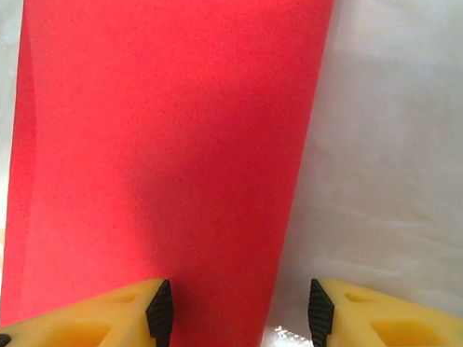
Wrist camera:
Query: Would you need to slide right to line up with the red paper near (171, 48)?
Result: no
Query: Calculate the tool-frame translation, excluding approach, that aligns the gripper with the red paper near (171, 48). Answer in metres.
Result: left: 0.018 metres / up: 0.056 metres
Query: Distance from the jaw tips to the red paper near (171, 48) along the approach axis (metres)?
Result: 0.032 metres
